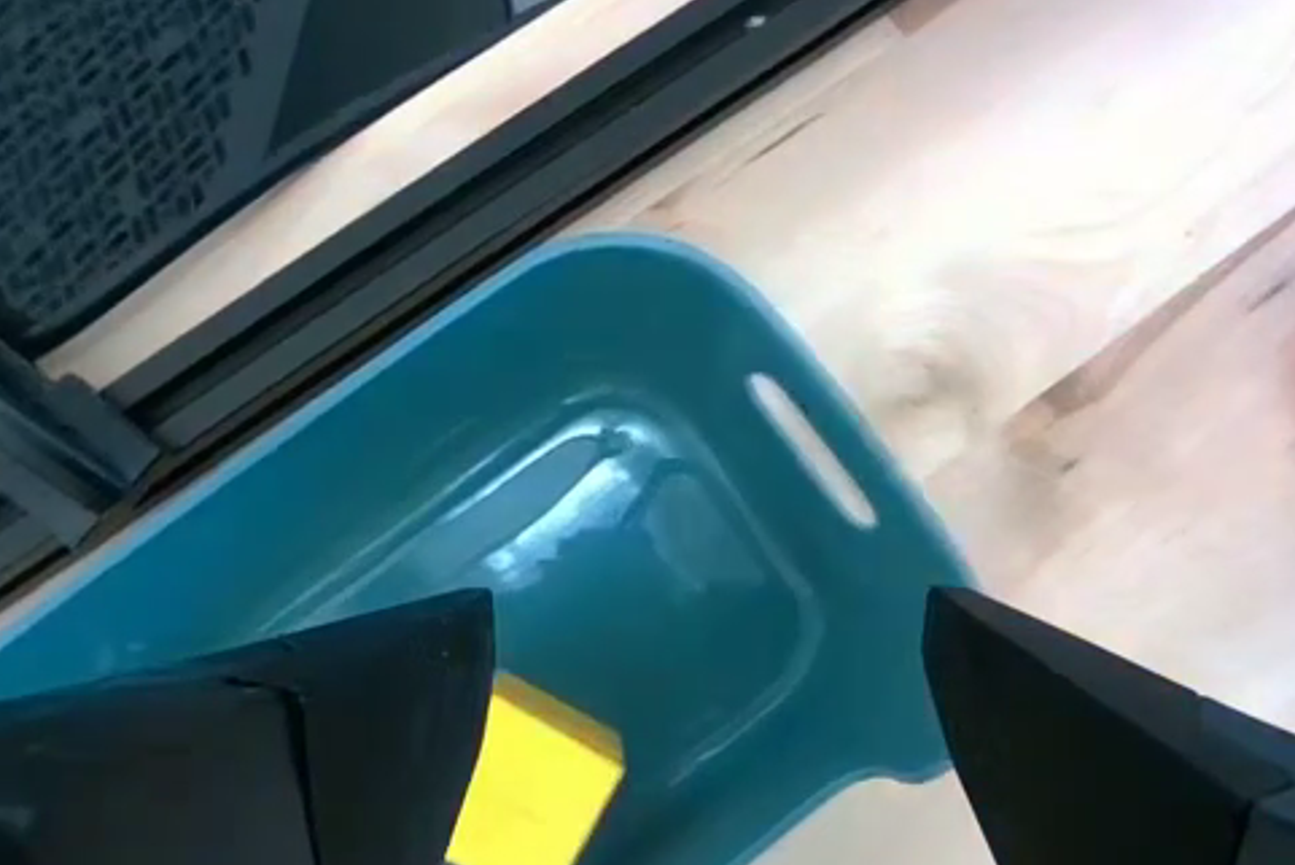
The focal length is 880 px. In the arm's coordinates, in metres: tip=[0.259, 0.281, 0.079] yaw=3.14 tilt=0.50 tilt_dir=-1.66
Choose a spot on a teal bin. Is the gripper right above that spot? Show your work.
Teal bin: pixel (564, 456)
Spot straight below the gripper: (663, 622)
Gap right in the image ≈ -0.021 m
Gap up in the image ≈ 0.036 m
Image right, in the arm's axes = (cos(yaw), sin(yaw)) = (cos(3.14), sin(3.14)) = (-1.000, 0.002)
Image up, in the arm's axes = (-sin(yaw), cos(yaw)) = (-0.002, -1.000)
Move = gap right · image right + gap up · image up = -0.021 · (-1.000, 0.002) + 0.036 · (-0.002, -1.000) = (0.021, -0.036) m
Goal = tip + move = (0.259, 0.281) + (0.021, -0.036) = (0.280, 0.245) m
Distance to move = √(0.021² + (-0.036)²) = 0.042 m
Lined up (within 0.02 m)? 0.042 ≥ 0.02, so no
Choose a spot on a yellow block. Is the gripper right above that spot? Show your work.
Yellow block: pixel (547, 774)
Spot straight below the gripper: (663, 622)
Gap right in the image ≈ -0.023 m
Gap up in the image ≈ -0.026 m
Image right, in the arm's axes = (cos(yaw), sin(yaw)) = (cos(3.14), sin(3.14)) = (-1.000, 0.002)
Image up, in the arm's axes = (-sin(yaw), cos(yaw)) = (-0.002, -1.000)
Move = gap right · image right + gap up · image up = -0.023 · (-1.000, 0.002) + (-0.026) · (-0.002, -1.000) = (0.023, 0.026) m
Goal = tip + move = (0.259, 0.281) + (0.023, 0.026) = (0.282, 0.307) m
Distance to move = √(0.023² + 0.026²) = 0.035 m
Lined up (within 0.02 m)? 0.035 ≥ 0.02, so no
